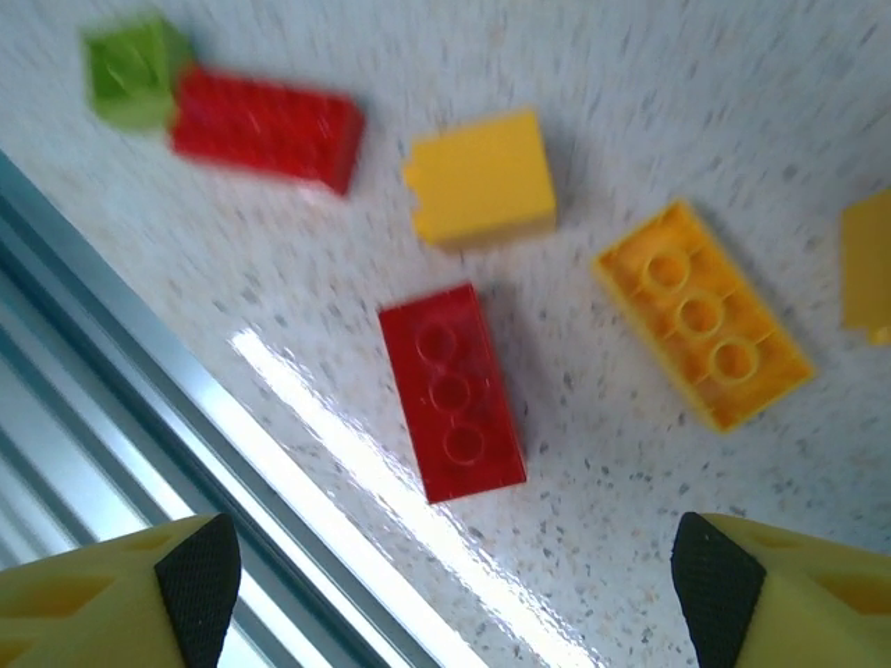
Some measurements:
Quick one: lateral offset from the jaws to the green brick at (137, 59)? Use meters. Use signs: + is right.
-0.113
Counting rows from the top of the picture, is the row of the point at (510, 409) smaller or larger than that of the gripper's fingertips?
smaller
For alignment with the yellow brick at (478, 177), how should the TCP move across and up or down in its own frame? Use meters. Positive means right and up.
[0.007, 0.044]
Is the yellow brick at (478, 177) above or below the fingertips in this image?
above
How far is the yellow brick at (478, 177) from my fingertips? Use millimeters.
106
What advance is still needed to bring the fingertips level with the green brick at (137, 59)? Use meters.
0.149
